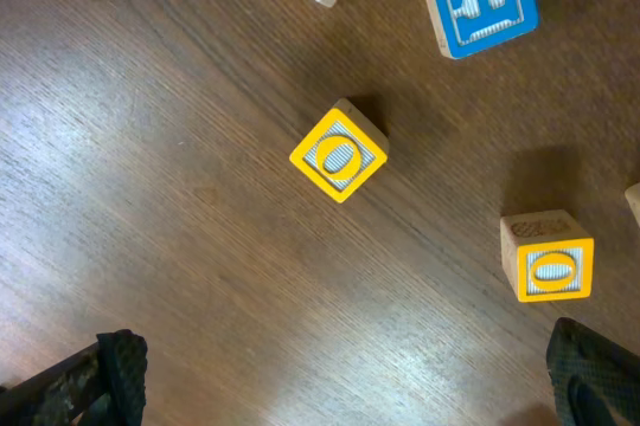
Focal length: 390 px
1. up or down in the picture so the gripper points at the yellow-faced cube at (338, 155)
up
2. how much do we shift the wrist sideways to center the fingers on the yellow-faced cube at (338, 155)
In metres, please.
right: 0.002 m
